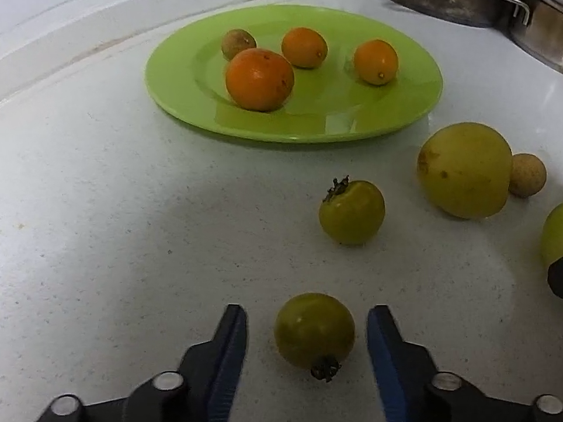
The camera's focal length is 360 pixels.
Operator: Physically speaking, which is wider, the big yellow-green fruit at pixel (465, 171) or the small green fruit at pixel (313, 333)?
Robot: The big yellow-green fruit
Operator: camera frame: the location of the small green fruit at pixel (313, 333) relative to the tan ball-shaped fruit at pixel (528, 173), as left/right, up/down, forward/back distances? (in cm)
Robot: Left by 12.9 cm, down by 6.6 cm, back by 6.6 cm
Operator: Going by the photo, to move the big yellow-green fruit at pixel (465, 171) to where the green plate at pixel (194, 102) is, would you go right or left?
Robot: Left
